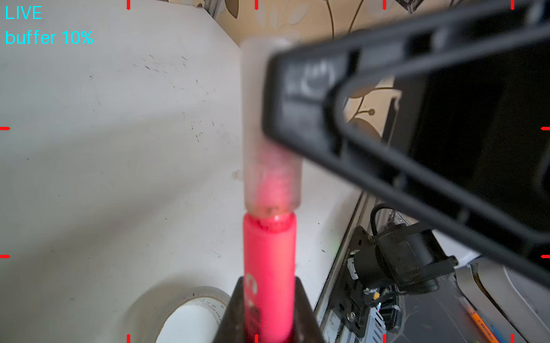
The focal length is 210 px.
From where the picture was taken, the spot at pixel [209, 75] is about 476 millimeters away.
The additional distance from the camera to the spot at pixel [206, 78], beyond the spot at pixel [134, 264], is 240 millimeters.
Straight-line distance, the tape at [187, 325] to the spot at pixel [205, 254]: 72 millimeters.
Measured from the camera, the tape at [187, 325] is 222 millimeters away.
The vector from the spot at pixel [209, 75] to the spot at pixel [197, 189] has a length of 286 millimeters.
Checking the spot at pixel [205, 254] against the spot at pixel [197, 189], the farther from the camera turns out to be the spot at pixel [197, 189].
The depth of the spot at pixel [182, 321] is 221 millimeters.
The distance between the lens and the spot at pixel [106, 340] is 187 millimeters.
